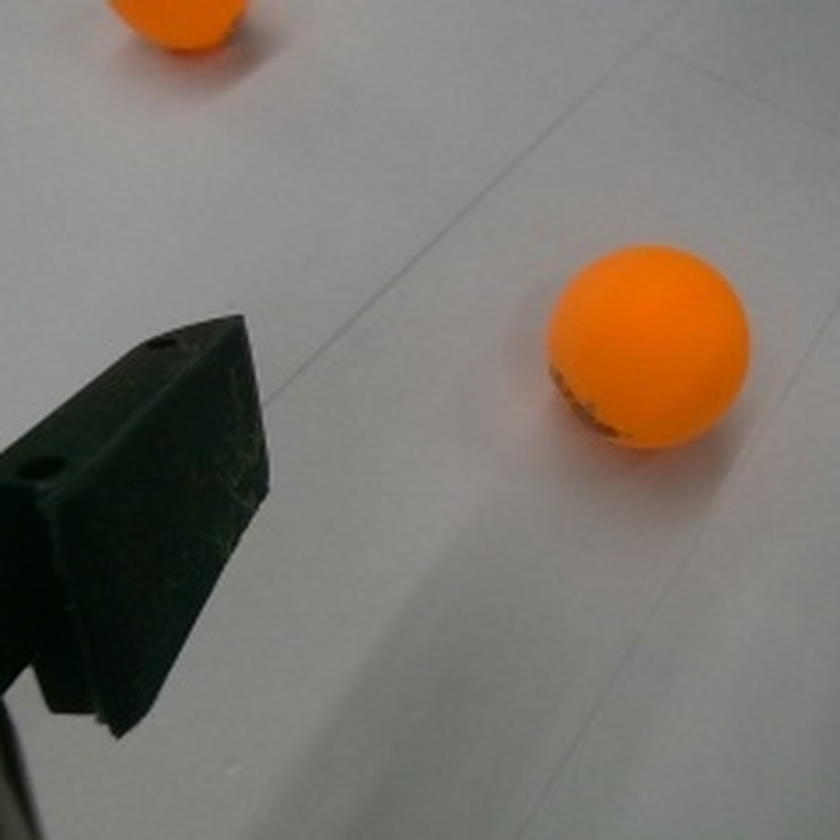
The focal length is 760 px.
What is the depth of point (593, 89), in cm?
22.5
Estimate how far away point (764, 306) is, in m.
0.187
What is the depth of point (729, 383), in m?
0.142
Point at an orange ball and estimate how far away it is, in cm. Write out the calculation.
Position in the image: (649, 327)
Edge pixels: (649, 246), (649, 446)
Span in the image = 446 - 246 = 200 px
Real span ~ 3.8 cm
Distance from the camera = focal length * real span / span in the image = 760 * 3.8 / 200 = 14.4 cm
